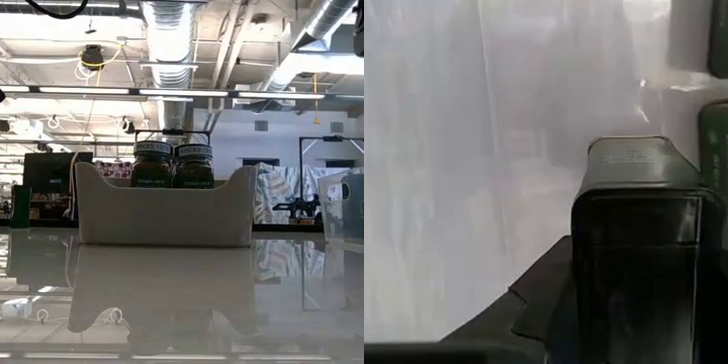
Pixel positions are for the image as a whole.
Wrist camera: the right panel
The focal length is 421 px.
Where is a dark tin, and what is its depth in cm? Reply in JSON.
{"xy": [638, 261], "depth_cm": 8.2}
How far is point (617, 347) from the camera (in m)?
0.086
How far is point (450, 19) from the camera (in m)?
0.161
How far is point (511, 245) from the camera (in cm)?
19.0
